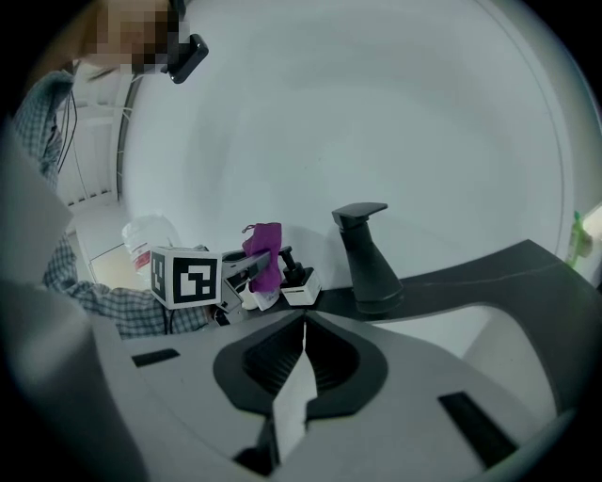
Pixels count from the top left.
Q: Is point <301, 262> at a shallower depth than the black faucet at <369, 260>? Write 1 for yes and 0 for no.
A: 0
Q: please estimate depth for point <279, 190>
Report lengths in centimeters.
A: Close to 29.4 centimeters.
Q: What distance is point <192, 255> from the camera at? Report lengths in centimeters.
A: 13.4 centimeters from the camera.
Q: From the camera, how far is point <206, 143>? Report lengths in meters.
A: About 0.320 meters.
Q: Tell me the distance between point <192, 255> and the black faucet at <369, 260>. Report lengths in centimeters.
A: Close to 20.7 centimeters.
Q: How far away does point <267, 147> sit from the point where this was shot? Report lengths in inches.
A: Its depth is about 10.5 inches.
